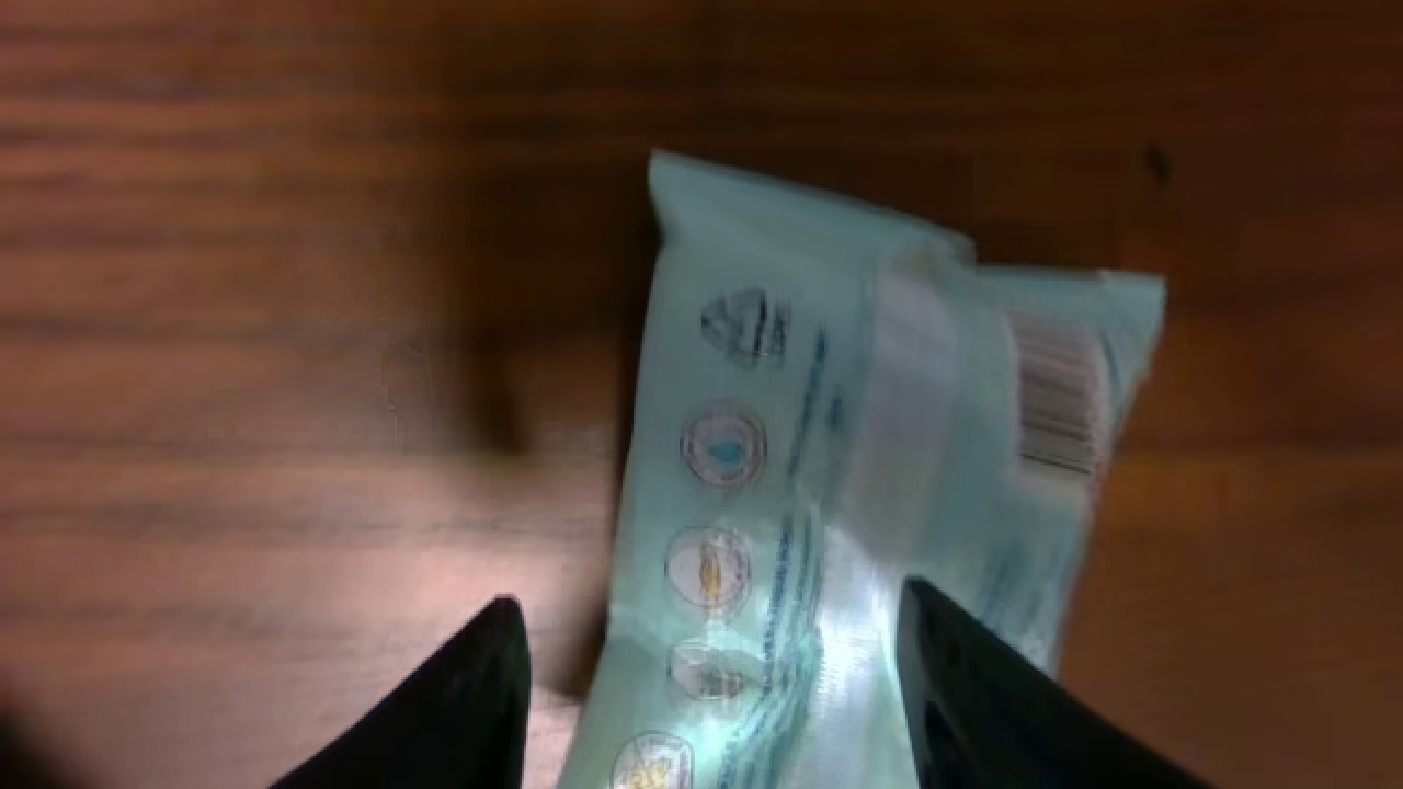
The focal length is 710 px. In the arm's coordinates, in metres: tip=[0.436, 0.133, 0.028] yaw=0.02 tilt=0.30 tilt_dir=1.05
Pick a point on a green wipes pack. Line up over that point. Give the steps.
Green wipes pack: pixel (888, 386)
Where the gripper would land: (676, 592)
Offset right in the picture ≈ 0.033 m
Offset up in the picture ≈ 0.032 m
Picture right, in the arm's axes = (cos(yaw), sin(yaw)) = (cos(0.02), sin(0.02)) = (1.000, 0.020)
Picture up, in the arm's axes = (-sin(yaw), cos(yaw)) = (-0.020, 1.000)
Move = offset right · picture right + offset up · picture up = 0.033 · (1.000, 0.020) + 0.032 · (-0.020, 1.000) = (0.032, 0.033) m
Target = tip + move = (0.436, 0.133) + (0.032, 0.033) = (0.468, 0.166) m
Distance to move = √(0.032² + 0.033²) = 0.046 m
Lined up before the move (within 0.02 m)? 0.046 ≥ 0.02, so no
